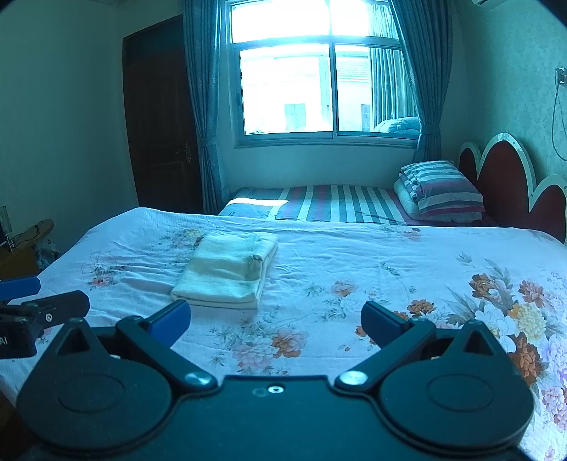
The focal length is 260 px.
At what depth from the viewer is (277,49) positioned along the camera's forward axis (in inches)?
75.13

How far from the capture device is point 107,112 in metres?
2.058

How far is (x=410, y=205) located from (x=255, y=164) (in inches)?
54.28

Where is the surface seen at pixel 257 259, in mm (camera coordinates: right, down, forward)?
(-46, 38, 589)

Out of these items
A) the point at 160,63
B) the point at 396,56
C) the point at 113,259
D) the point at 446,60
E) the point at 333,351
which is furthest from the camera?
the point at 160,63

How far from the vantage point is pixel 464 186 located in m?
1.372

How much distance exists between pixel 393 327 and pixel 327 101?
2.385 m

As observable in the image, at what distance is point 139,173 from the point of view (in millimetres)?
2553

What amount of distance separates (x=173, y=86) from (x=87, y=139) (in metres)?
0.977

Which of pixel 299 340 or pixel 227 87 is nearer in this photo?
pixel 299 340

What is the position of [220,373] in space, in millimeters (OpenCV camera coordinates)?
(-89, 202, 363)

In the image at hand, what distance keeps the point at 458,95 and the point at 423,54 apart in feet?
1.553

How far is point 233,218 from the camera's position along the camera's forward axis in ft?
3.012

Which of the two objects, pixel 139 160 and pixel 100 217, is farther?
pixel 139 160

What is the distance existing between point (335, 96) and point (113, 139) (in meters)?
2.243

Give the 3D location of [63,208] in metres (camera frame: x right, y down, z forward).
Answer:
(-1.896, -0.293, 1.745)

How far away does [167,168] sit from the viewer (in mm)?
2470

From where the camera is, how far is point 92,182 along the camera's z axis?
2073mm

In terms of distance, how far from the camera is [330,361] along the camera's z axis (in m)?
0.373

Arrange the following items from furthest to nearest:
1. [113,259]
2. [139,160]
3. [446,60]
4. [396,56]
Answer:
[139,160], [396,56], [446,60], [113,259]

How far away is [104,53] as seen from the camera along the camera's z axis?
5.706 ft

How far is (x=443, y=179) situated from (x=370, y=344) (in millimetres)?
1524

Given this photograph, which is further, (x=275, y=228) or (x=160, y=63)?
(x=160, y=63)
